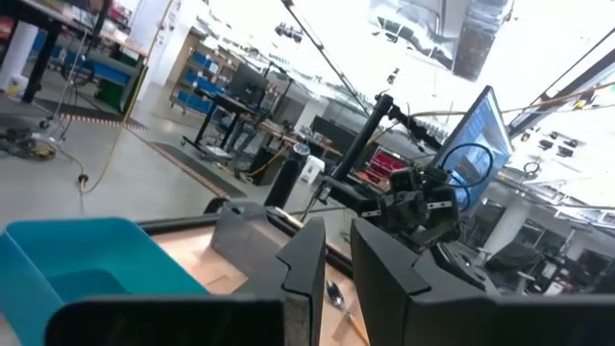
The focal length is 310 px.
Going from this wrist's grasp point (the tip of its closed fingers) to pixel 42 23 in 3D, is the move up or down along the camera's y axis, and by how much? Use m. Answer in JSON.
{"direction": "up", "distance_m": 1.274}

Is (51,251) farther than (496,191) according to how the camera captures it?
No

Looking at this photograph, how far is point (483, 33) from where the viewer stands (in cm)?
295.1

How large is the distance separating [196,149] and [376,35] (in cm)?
308.6

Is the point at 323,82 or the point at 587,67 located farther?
the point at 323,82

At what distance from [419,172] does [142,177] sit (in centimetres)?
295.2

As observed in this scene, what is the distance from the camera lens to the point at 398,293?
6.5 centimetres

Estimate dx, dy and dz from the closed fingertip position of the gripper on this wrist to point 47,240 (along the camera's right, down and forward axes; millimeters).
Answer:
(-281, 48, 208)

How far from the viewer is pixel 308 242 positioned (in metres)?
0.083

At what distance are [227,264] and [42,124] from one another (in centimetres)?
325.8

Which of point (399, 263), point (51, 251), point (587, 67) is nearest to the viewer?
point (399, 263)

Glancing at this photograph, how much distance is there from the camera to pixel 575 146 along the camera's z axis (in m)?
4.008

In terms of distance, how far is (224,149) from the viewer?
503.8cm

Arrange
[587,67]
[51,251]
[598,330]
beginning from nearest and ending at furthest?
[598,330], [51,251], [587,67]

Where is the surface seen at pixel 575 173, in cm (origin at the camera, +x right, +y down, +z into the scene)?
(352.6, -3.0, 409.8)

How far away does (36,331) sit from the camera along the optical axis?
239 millimetres

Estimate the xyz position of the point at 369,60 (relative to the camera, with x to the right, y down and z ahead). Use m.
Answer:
(0.849, -1.660, 4.456)

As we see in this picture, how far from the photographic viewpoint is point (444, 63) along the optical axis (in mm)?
3879

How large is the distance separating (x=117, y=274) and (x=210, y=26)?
6091 mm

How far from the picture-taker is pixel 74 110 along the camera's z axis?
3.654 meters

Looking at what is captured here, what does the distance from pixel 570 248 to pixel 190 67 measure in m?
6.780

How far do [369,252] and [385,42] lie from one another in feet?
14.871

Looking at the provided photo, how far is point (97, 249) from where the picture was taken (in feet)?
1.206

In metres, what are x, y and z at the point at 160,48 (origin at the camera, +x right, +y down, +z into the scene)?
(-2.627, -2.237, 5.433)

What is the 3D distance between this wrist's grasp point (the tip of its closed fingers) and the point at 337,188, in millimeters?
1105

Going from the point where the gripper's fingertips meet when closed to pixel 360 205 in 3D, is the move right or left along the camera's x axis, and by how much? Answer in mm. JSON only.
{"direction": "right", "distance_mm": 93}

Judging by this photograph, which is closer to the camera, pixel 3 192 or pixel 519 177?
pixel 3 192
